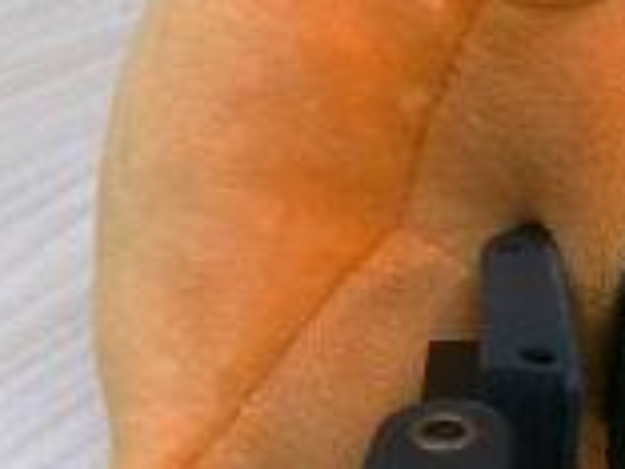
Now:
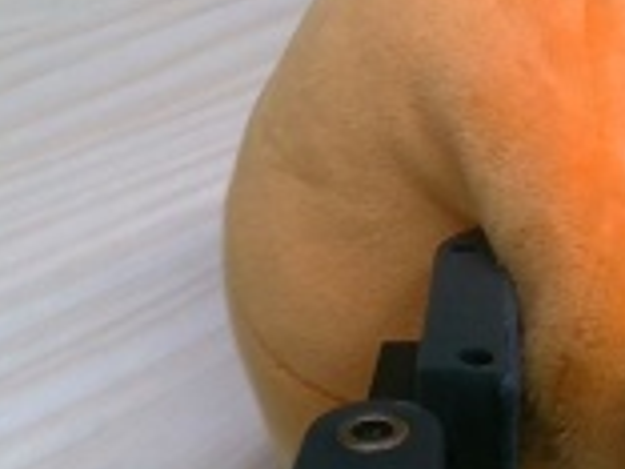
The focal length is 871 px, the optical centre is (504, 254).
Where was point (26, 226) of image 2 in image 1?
[69, 407]
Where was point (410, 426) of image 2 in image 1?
on the gripper
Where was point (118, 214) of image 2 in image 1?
hidden
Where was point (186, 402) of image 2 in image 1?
out of view
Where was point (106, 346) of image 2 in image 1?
out of view
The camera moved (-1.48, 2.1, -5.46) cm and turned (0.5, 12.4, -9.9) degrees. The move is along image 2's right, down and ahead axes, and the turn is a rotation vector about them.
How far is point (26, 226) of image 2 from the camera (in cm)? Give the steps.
Match in image 1: (69, 407)
Lens distortion: small
Without the rotation = (69, 407) rotated by (-0.5, -12.4, 9.9) degrees = (-225, 332)
Parallax in x = -225 - 26 = -251 px
Pixels from centre = -225 - 504 = -729 px
Depth = (focal length * move right - pixels from centre * move ahead) / parallax = (871 * (-1.48) - (-729) * (-5.46)) / (-251) = (-1289.08 - 3980.34) / (-251) = -5269.42 / (-251) = 21.0 cm
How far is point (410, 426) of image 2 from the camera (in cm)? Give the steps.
Match in image 1: it moves with the camera, so can't triangulate
Depth by eye ~ 7.2 cm
